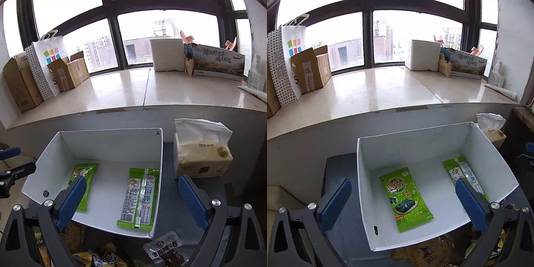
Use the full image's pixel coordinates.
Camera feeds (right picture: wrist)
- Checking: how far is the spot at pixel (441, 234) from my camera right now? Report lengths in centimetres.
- 11.6 cm
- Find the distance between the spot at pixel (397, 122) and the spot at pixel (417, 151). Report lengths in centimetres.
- 9.5 cm
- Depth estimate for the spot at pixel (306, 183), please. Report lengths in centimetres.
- 40.5 cm
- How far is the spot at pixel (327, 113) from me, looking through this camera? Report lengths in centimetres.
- 31.1 cm
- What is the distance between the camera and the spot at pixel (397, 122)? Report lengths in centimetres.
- 34.5 cm
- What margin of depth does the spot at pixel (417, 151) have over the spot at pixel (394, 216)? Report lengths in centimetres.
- 8.1 cm
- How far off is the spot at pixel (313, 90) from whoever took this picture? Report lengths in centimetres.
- 47.4 cm
